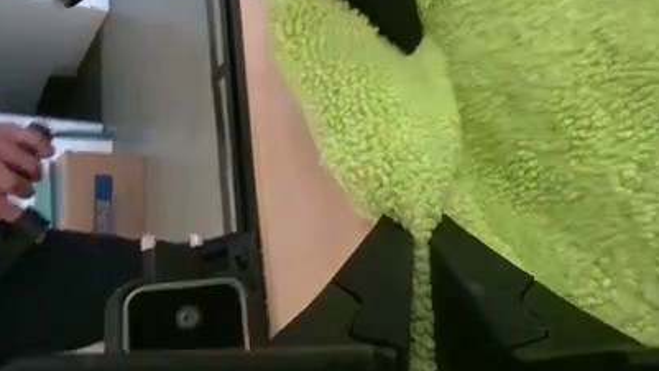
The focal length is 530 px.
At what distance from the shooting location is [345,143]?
4.65 inches

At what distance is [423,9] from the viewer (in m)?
0.13

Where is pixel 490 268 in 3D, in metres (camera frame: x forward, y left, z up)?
(0.079, -0.024, -0.012)

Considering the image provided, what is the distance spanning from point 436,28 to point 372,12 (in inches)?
0.64

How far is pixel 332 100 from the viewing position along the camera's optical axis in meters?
0.12

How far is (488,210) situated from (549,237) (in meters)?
0.01

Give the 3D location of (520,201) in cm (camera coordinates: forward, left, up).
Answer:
(10.9, -4.0, -0.3)

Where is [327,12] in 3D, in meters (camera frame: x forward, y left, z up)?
(0.129, 0.000, 0.043)

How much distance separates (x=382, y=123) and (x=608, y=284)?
5.7cm

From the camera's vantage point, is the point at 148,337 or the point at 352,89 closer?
the point at 352,89

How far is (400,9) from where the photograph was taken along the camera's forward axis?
126 mm

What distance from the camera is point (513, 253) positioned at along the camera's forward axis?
10.7 cm

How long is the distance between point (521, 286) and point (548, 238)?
36 mm

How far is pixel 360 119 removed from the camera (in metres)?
0.12

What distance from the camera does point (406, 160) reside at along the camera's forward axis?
0.12 meters

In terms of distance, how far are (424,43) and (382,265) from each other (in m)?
0.07

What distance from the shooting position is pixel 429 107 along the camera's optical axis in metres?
0.12

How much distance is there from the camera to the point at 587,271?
9.8cm

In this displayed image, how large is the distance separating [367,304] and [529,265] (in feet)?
0.16
